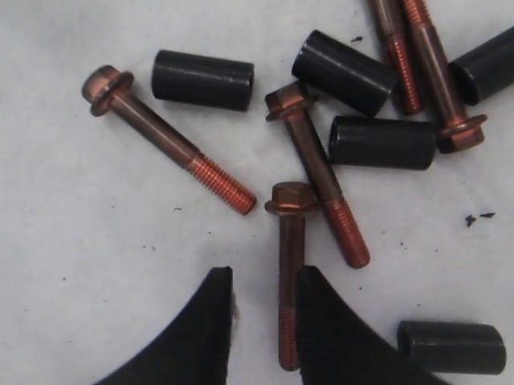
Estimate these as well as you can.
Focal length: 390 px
**Actual length of the sleeve at (202, 78), please. [millimetres]**
35

**what depth is the sleeve at (202, 78) at
[millimetres]**
136

**the sleeve at (202, 78) how wide
[millimetres]**
17

